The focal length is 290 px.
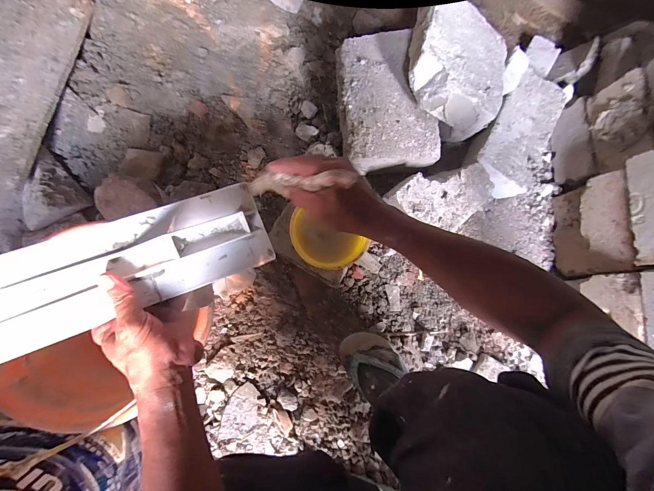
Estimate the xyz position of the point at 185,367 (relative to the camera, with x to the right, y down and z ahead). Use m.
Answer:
(-0.153, 0.131, 0.311)

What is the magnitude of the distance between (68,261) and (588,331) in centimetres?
46.6

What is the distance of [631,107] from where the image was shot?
1.731ft

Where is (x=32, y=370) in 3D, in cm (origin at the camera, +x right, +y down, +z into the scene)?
(-40.0, 17.0, 39.3)

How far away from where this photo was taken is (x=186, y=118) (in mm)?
662

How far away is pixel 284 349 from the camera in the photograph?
61.7cm

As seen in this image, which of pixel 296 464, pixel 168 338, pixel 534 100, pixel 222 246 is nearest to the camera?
pixel 168 338

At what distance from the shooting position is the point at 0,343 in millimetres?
251

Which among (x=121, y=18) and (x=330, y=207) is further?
(x=121, y=18)

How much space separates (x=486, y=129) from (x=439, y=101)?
161mm

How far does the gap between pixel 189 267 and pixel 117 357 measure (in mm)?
113

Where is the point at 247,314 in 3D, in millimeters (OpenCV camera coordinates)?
(-173, 150, 626)

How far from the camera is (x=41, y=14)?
24.20 inches

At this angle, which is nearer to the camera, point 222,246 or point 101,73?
point 222,246

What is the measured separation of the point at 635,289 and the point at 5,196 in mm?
1132

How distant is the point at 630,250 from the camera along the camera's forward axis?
0.484 metres

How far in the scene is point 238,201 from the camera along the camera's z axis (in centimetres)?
38.8

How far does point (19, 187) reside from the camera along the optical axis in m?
0.553

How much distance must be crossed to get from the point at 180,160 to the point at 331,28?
0.517 meters

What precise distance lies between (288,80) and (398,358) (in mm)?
671

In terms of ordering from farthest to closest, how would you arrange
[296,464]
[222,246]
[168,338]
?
[296,464], [222,246], [168,338]

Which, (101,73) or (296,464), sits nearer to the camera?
(296,464)

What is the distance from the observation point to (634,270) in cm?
47.7
